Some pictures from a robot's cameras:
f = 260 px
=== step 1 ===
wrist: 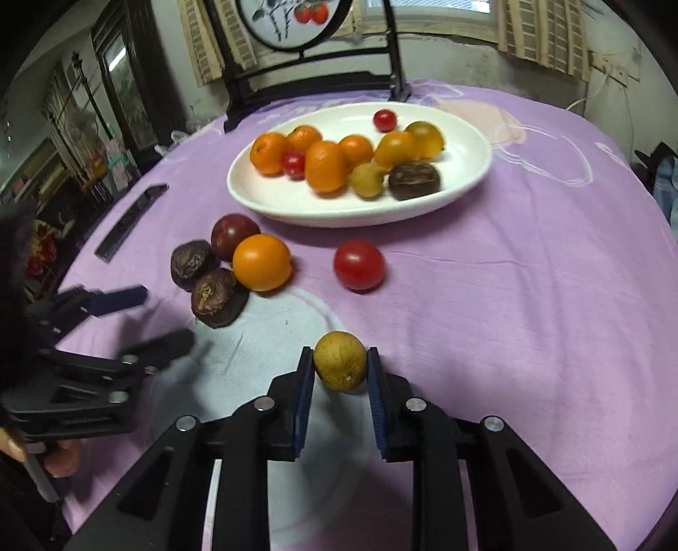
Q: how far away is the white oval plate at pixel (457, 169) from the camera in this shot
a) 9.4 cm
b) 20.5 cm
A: b) 20.5 cm
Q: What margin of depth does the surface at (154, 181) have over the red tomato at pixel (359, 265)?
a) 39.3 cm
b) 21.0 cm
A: b) 21.0 cm
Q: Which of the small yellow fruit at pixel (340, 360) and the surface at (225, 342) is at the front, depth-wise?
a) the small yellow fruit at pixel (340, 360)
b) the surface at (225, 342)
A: a) the small yellow fruit at pixel (340, 360)
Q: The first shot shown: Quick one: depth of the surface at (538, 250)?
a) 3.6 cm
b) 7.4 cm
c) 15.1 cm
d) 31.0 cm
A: c) 15.1 cm
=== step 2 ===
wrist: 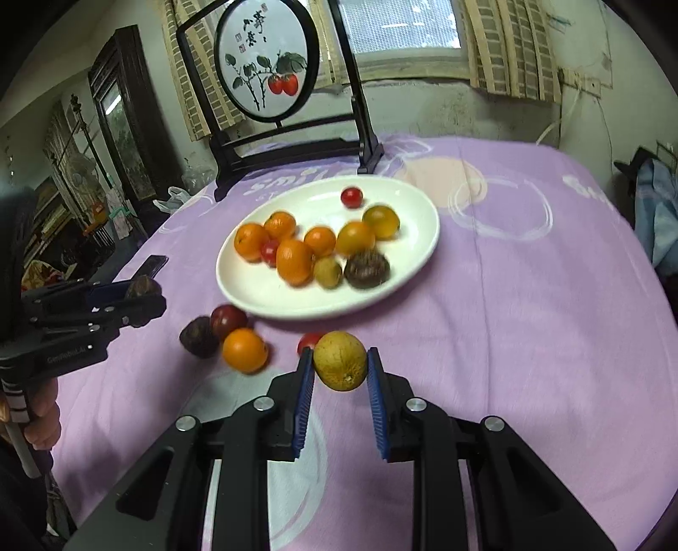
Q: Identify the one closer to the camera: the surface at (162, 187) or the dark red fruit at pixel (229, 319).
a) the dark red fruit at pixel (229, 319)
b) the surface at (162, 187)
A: a) the dark red fruit at pixel (229, 319)
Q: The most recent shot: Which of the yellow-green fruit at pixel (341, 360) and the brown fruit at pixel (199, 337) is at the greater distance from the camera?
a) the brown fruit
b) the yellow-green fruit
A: a) the brown fruit
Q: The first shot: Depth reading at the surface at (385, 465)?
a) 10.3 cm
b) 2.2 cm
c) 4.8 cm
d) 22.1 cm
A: a) 10.3 cm
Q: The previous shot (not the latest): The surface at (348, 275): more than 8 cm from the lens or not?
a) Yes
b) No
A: a) Yes
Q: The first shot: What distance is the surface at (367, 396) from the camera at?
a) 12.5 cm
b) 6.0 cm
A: a) 12.5 cm
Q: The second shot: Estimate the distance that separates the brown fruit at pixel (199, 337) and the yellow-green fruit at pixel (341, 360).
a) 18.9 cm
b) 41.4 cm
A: a) 18.9 cm
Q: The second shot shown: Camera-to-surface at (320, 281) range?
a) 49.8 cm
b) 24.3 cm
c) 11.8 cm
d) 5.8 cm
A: b) 24.3 cm
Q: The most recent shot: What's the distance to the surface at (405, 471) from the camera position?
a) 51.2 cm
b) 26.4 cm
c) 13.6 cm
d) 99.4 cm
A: c) 13.6 cm
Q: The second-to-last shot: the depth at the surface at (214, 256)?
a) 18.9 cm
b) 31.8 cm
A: a) 18.9 cm
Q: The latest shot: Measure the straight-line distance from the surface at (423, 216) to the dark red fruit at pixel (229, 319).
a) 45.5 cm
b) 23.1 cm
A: b) 23.1 cm
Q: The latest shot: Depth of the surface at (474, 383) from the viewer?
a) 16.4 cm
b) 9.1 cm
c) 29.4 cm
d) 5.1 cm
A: a) 16.4 cm
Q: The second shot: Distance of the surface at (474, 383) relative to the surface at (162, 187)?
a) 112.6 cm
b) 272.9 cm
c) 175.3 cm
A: c) 175.3 cm
